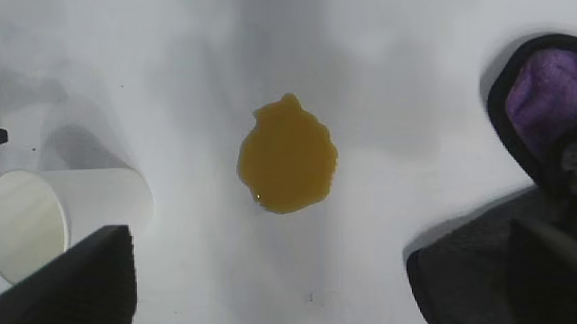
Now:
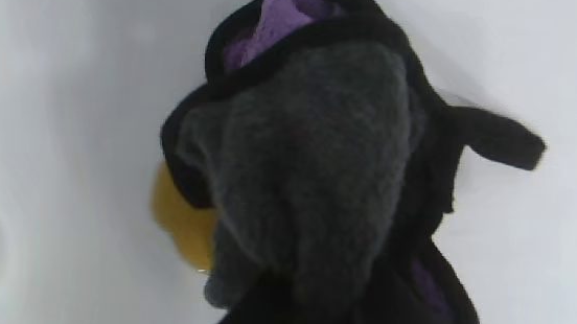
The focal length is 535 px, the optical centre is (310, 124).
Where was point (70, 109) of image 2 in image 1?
[169, 115]
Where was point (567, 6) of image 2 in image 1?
[464, 22]
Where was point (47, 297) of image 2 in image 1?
[162, 235]
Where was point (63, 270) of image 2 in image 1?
[170, 217]
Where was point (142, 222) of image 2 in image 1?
[215, 183]
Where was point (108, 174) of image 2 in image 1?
[193, 154]
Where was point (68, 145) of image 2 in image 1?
[169, 138]
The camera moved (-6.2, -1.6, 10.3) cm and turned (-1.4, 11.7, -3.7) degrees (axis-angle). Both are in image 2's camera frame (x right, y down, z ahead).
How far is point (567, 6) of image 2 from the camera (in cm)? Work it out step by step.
Same point in image 1: (464, 22)
Lens distortion: small
Corrected for the turn = (464, 22) rotated by (1.4, -11.7, 3.7) degrees = (358, 19)
Disparity in x = 358 - 567 = -209 px
Pixels from centre = 358 - 310 = 48 px
Depth = (focal length * move right - pixels from centre * move ahead) / disparity = (535 * (-6.2) - 48 * 10.3) / (-209) = (-3317 - 494.4) / (-209) = -3811.4 / (-209) = 18.2 cm
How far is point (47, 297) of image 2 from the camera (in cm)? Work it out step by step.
Same point in image 1: (162, 235)
Lens distortion: small
Corrected for the turn = (162, 235) rotated by (1.4, -11.7, 3.7) degrees = (29, 216)
Disparity in y = 216 - 297 = -81 px
Pixels from centre = 216 - 124 = 92 px
Depth = (focal length * move down - pixels from centre * move ahead) / disparity = (535 * (-1.6) - 92 * 10.3) / (-81) = (-856 - 947.6) / (-81) = -1803.6 / (-81) = 22.3 cm
